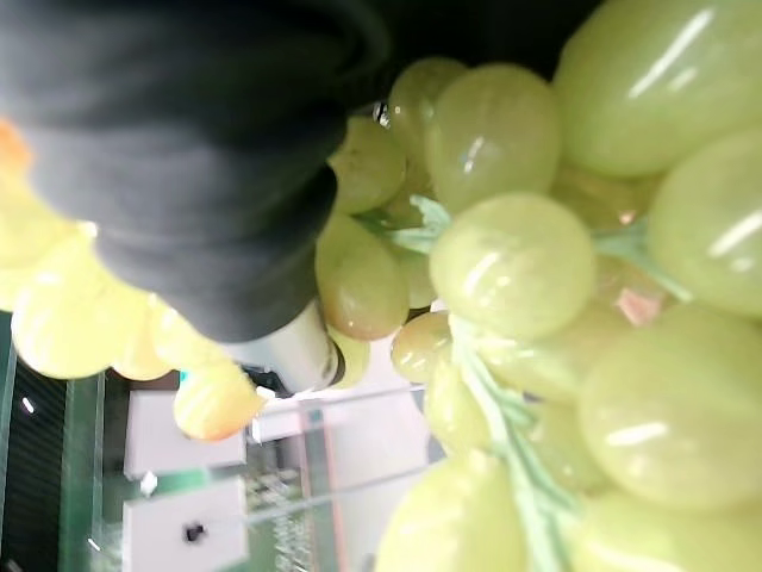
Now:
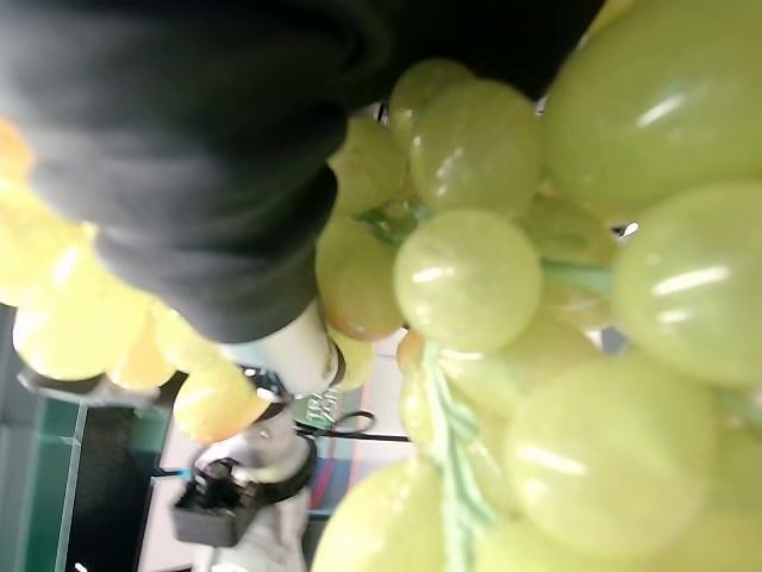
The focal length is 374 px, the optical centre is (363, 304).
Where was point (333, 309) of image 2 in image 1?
moved
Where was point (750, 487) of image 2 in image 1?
out of view
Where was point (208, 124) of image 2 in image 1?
on the gripper
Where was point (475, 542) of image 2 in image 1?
moved
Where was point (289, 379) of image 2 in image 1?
on the gripper
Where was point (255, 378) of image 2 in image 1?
on the gripper
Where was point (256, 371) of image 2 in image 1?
on the gripper
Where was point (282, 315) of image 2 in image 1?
on the gripper
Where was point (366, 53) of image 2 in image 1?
on the gripper
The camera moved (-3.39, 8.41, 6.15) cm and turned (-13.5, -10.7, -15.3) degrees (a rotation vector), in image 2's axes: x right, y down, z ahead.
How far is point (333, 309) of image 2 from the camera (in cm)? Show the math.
Match in image 1: it moved, so can't triangulate
Depth by eye ≈ 9.5 cm
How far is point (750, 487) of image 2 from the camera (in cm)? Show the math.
Match in image 1: out of view, so can't triangulate
Depth by eye ≈ 5.5 cm
